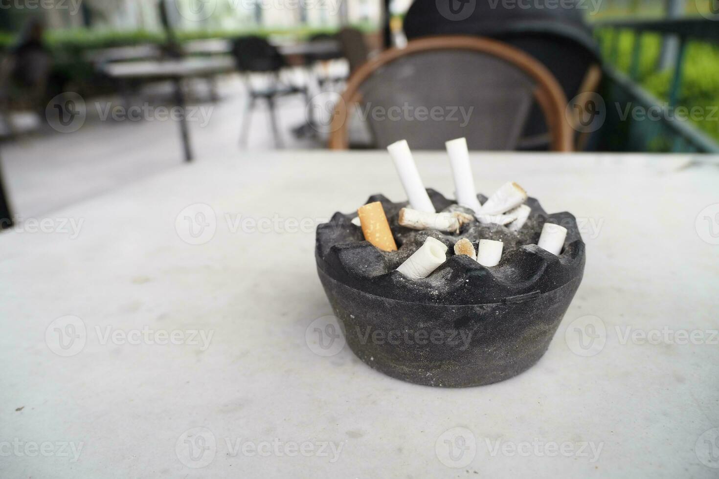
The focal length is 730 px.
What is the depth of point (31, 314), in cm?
41.9
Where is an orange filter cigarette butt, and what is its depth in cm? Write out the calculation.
Location: (377, 226)
Edge pixels: (365, 205), (389, 250)
Span in pixels = sqrt((389 - 365)**2 + (250 - 205)**2) = 51 px
True span ~ 2.5 cm
Depth = focal length * true span / span in pixels = 730 * 2.5 / 51 = 35.8 cm
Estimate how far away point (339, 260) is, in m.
0.32
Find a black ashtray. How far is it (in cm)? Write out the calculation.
Location: (451, 297)
Edge pixels: (325, 293), (569, 299)
Span in pixels = sqrt((569 - 325)**2 + (299 - 293)**2) = 244 px
True span ~ 10.8 cm
Depth = focal length * true span / span in pixels = 730 * 10.8 / 244 = 32.3 cm
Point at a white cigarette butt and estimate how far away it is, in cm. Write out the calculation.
Location: (433, 220)
Edge pixels: (397, 218), (473, 219)
Span in pixels = sqrt((473 - 397)**2 + (219 - 218)**2) = 76 px
True span ~ 3.6 cm
Depth = focal length * true span / span in pixels = 730 * 3.6 / 76 = 34.6 cm
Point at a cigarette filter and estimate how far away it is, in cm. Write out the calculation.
Location: (462, 174)
Edge pixels: (454, 139), (475, 212)
Span in pixels = sqrt((475 - 454)**2 + (212 - 139)**2) = 76 px
True span ~ 4.0 cm
Depth = focal length * true span / span in pixels = 730 * 4.0 / 76 = 38.4 cm
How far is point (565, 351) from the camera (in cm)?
37.0
